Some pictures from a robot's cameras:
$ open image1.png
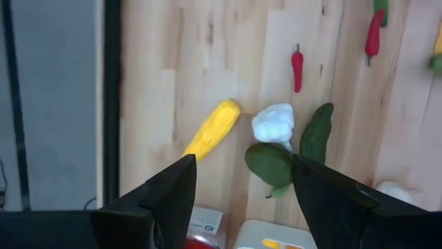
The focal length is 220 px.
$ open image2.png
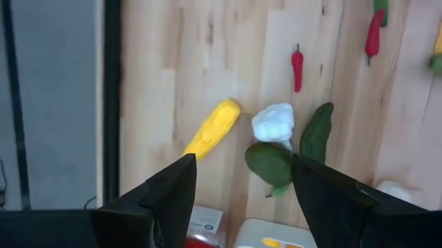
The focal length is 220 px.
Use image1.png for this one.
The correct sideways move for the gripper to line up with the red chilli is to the right.
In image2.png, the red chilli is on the right.
